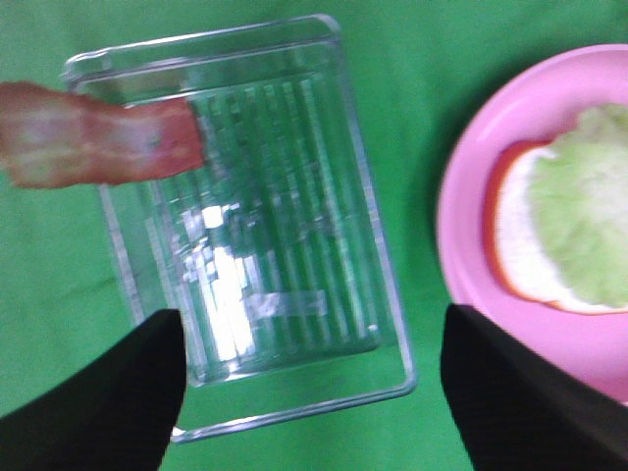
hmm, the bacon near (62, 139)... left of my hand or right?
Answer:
left
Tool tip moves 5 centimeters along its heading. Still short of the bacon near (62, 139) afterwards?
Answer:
yes
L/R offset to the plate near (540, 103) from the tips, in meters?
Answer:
right by 0.137 meters
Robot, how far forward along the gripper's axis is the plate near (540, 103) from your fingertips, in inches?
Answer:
7.4 inches
